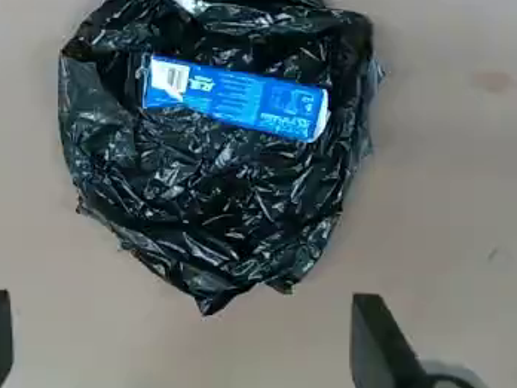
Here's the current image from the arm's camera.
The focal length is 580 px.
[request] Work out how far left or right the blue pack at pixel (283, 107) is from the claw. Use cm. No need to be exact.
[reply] 7 cm right
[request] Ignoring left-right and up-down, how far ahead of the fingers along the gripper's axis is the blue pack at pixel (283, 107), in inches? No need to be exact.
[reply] approx. 17 in
